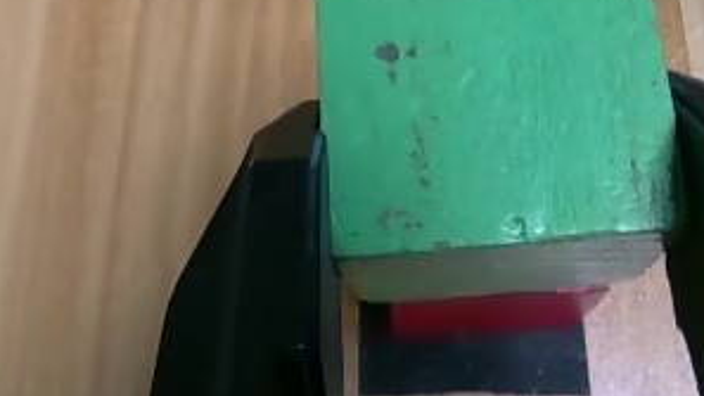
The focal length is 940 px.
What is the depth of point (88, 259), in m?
0.21
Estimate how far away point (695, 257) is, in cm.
10.5
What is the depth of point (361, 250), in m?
0.11
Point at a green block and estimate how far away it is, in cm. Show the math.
Position in the image: (496, 103)
Edge pixels: (322, 121), (670, 94)
Size in pixels = √((670 − 322)² + (121 − 94)²) = 349 px
Physical size ≈ 4.1 cm
Depth = focal length × physical size / size in pixels = 940 × 4.1 / 349 = 11.0 cm
